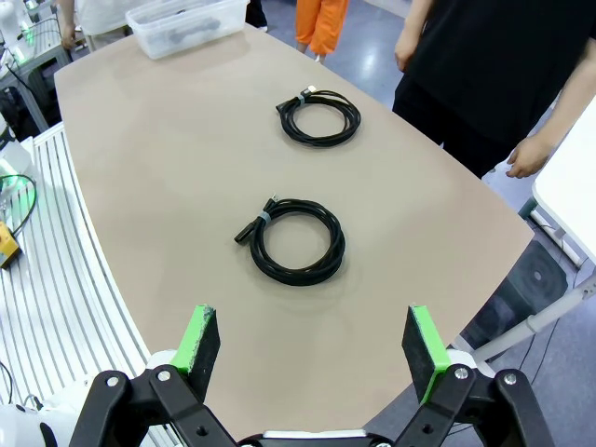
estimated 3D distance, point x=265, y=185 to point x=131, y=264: 23.9 centimeters
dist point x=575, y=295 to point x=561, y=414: 92.7 centimeters
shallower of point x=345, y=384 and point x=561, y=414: Point x=345, y=384
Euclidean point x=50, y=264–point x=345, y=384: 64.7 centimeters
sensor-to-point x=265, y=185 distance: 52.5 centimeters
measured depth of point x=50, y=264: 58.8 centimeters
